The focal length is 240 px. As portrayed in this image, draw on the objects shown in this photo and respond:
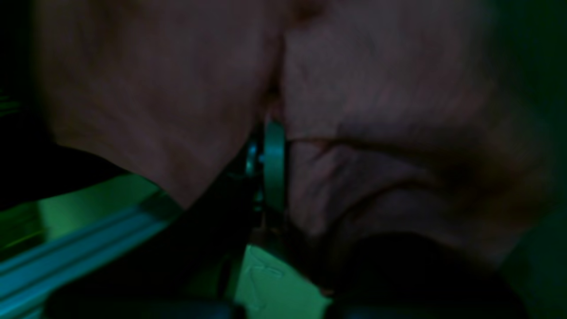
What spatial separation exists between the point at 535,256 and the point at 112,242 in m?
0.355

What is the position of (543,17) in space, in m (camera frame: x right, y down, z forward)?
(0.096, -0.052, 0.087)

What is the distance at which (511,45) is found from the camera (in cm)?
9.0

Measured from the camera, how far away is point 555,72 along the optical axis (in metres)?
0.090

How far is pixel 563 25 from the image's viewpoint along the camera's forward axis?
3.36 inches

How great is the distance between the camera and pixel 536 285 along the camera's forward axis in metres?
0.112

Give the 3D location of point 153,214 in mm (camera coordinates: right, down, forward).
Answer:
(-172, 71, 318)

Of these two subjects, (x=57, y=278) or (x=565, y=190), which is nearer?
(x=565, y=190)

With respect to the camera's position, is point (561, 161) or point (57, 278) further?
point (57, 278)

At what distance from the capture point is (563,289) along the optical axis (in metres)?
0.109

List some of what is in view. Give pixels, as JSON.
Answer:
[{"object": "red fabric", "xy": [398, 110]}]

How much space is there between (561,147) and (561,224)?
0.115 feet

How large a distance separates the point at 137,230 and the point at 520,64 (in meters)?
0.359

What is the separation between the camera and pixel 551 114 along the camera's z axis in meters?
0.094

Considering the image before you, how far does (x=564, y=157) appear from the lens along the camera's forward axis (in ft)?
0.316

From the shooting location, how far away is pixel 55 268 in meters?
0.234

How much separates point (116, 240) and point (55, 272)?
0.188 feet
